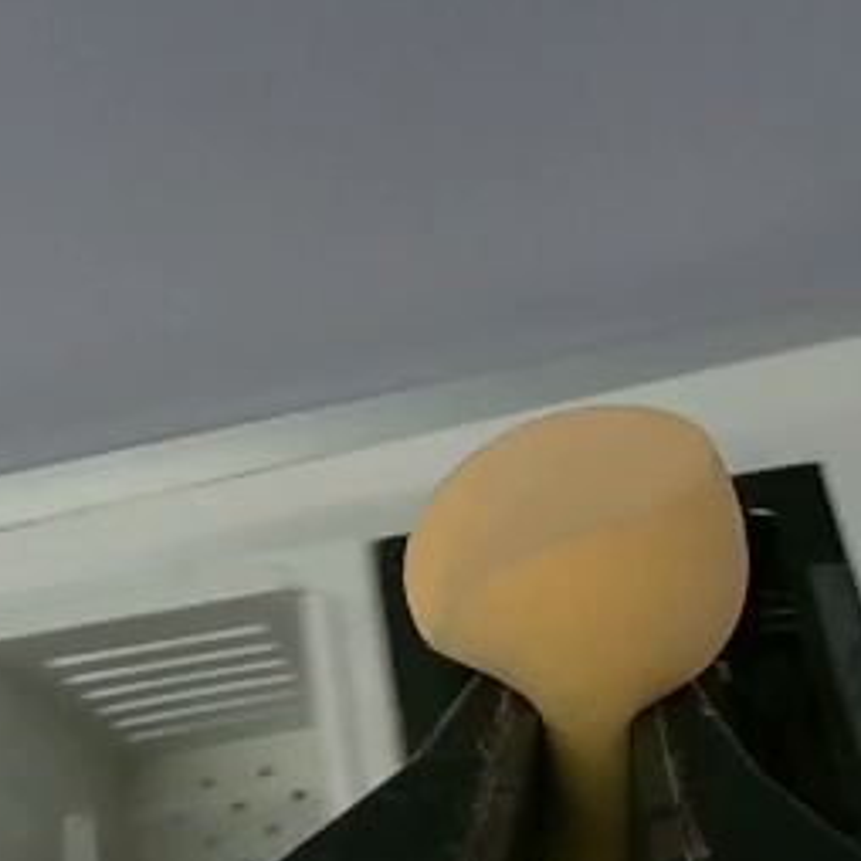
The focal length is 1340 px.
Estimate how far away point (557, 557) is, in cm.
12.5
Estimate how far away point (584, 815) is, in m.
0.128
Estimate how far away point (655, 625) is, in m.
0.126
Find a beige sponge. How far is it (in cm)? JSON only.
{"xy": [577, 557], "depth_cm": 12.5}
